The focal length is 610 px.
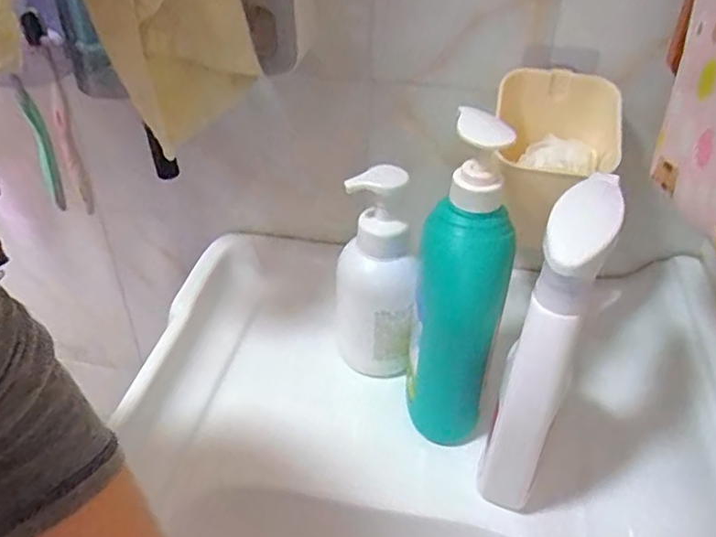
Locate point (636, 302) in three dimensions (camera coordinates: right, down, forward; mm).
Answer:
(276, 34, 595)

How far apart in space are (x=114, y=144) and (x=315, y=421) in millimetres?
335

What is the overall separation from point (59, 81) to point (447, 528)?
1.589 ft

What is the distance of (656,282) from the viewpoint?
58.8 centimetres

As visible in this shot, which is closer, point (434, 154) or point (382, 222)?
point (382, 222)

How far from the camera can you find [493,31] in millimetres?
539

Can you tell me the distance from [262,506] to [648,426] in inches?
13.30

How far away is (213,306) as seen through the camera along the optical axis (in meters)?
0.632

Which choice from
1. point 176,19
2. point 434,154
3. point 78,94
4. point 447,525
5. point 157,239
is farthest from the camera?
point 157,239

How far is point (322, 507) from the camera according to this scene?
50.7 cm

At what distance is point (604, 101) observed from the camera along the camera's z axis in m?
0.500

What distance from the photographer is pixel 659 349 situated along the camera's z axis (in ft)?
1.812

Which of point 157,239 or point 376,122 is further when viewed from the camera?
point 157,239

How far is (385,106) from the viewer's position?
59.0cm

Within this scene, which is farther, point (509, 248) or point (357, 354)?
point (357, 354)

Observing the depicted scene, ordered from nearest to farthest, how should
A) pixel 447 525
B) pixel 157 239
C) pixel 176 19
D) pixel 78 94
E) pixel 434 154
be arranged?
pixel 176 19 → pixel 447 525 → pixel 78 94 → pixel 434 154 → pixel 157 239

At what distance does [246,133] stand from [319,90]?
89 mm

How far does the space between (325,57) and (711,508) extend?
47.8 cm

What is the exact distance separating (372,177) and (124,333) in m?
0.487

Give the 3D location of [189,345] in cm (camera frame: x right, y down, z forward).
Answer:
(-16.7, 7.6, 61.1)

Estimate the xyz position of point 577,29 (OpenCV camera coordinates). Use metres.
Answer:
(0.256, -0.279, 0.701)

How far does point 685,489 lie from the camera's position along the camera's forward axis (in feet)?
1.427

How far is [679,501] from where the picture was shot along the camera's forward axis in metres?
0.433
